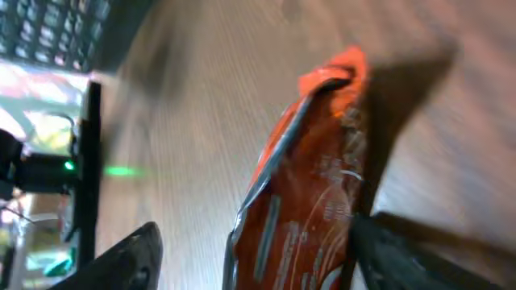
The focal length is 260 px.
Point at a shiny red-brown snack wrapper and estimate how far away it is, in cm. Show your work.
Location: (287, 240)
Endpoints: (259, 162), (361, 183)
Apparent size = √((361 − 259)² + (183 − 162)²) = 104 px
Actual size ≈ 3.4 cm
Depth = focal length × actual size ÷ apparent size = 260 × 3.4 ÷ 104 = 8.5 cm
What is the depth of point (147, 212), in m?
0.233
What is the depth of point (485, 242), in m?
0.064
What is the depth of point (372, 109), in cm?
9.2
